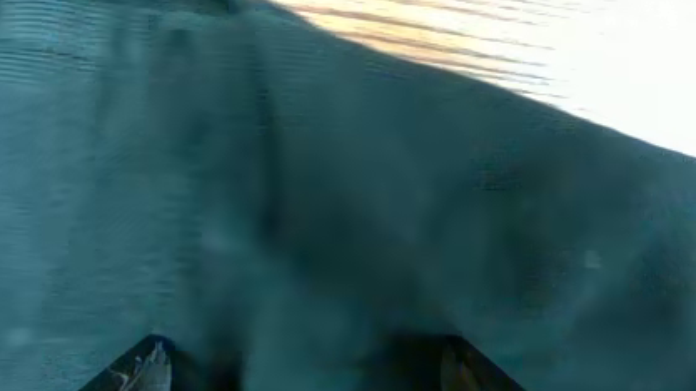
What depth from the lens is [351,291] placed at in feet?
0.34

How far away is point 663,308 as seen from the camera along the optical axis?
115mm

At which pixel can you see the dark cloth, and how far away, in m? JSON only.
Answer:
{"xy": [359, 172], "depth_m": 0.101}

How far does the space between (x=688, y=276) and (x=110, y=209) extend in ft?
0.38

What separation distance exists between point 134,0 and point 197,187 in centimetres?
3.4

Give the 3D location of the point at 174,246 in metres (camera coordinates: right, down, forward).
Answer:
(-0.031, 0.009, 0.095)

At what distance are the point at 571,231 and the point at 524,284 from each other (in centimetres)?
1.5

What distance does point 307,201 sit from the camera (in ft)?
0.33

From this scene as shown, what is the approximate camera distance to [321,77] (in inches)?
3.90

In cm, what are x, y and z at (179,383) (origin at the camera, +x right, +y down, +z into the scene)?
(-3.1, 3.4, 9.8)

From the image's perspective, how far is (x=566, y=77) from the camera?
0.12 m

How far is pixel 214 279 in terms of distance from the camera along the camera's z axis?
9.7 centimetres

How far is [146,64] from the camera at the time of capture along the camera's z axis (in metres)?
0.09

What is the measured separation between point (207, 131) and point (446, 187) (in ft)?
0.15

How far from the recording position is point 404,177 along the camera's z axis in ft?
0.34

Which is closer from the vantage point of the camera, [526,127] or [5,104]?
[5,104]
